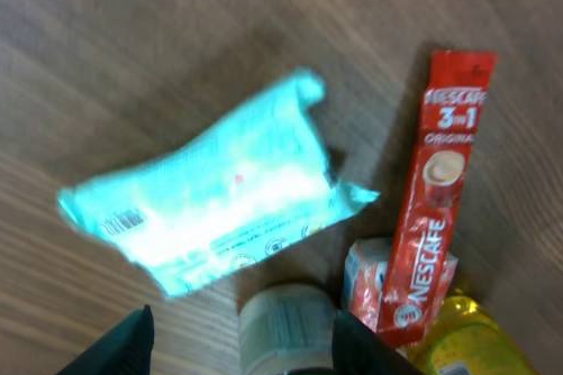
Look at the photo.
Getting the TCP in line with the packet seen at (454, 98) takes 9.1 cm to the right and 4.4 cm up.
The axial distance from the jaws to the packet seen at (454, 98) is 8.9 cm.
